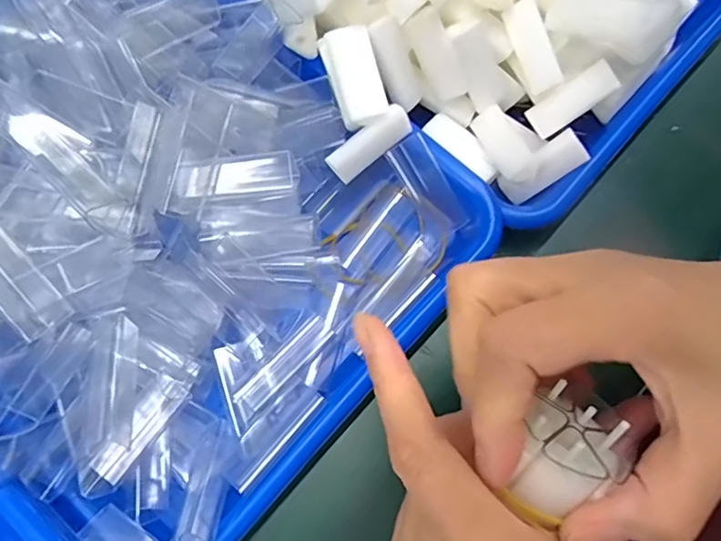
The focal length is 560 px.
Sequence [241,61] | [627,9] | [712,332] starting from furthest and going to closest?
1. [241,61]
2. [627,9]
3. [712,332]

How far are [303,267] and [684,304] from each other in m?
0.18

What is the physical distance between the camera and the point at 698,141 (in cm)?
33.1

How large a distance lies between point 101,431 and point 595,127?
301 mm

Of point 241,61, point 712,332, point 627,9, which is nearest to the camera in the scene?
point 712,332

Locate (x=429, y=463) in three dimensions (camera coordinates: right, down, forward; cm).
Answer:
(2.1, 5.9, 17.0)

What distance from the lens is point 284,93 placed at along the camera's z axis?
29.4 centimetres

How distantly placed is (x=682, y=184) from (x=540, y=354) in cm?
22.9

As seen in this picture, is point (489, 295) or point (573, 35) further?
point (573, 35)

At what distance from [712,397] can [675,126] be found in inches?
8.78

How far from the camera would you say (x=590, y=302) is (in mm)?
166

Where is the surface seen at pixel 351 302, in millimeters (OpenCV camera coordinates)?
(-5, 17, 296)

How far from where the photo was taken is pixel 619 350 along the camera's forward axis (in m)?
0.16

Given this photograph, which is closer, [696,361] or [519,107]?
[696,361]

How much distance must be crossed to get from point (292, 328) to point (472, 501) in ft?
0.44

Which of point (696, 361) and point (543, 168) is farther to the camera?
point (543, 168)

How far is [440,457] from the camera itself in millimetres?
171

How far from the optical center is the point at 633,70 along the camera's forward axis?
0.926 feet

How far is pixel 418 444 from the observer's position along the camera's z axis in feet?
0.56

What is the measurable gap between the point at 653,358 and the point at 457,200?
5.76 inches

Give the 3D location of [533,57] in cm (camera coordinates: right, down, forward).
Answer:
(8.9, -10.9, 28.4)

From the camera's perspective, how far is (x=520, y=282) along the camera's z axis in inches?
7.18

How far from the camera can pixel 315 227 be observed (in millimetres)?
295
